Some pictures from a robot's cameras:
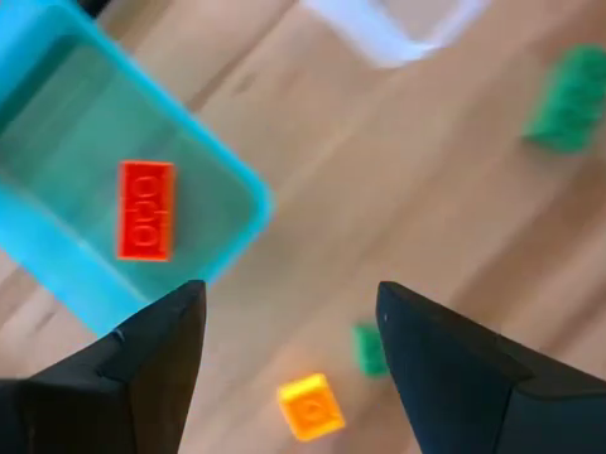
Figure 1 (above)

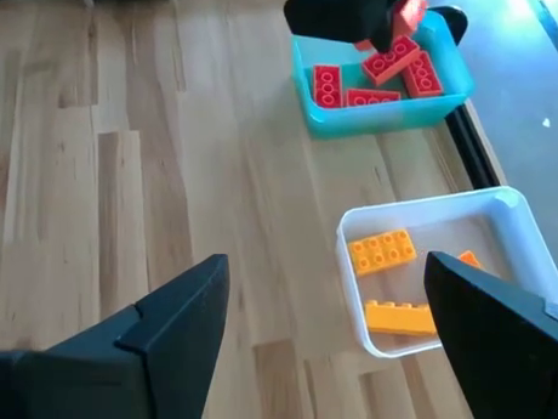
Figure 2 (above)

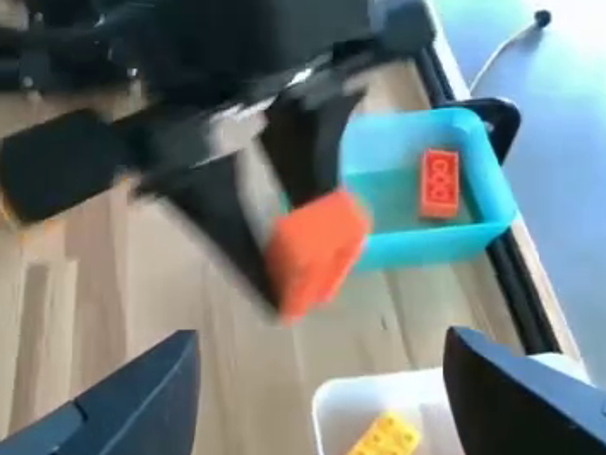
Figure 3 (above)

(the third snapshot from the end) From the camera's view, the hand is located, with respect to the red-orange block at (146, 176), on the right.
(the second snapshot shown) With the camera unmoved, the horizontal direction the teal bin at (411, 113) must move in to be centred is left.
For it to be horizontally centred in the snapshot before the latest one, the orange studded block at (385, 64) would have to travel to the left.
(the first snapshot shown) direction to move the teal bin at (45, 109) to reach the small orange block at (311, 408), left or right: right
